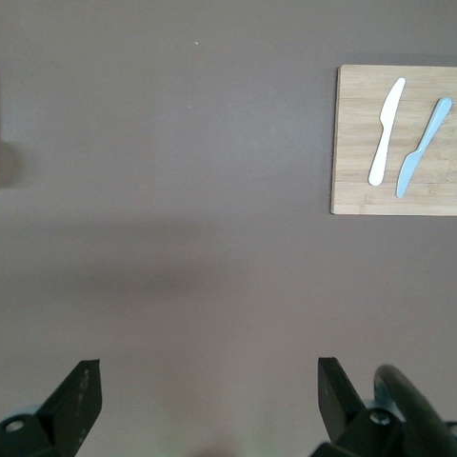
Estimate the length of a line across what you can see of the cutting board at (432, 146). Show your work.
True size: about 24.3 cm
Opposite edges: (431, 215), (435, 67)
Size in pixels = sqrt((435 - 431)^2 + (215 - 67)^2) = 148 px
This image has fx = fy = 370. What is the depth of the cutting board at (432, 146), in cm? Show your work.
Distance = focal length * true size / size in pixels = 370 * 24.3 / 148 = 60.8 cm
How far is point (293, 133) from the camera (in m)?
0.607
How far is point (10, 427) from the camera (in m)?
0.102
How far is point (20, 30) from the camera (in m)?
0.570
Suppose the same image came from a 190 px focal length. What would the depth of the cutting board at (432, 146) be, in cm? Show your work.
Distance = focal length * true size / size in pixels = 190 * 24.3 / 148 = 31.2 cm
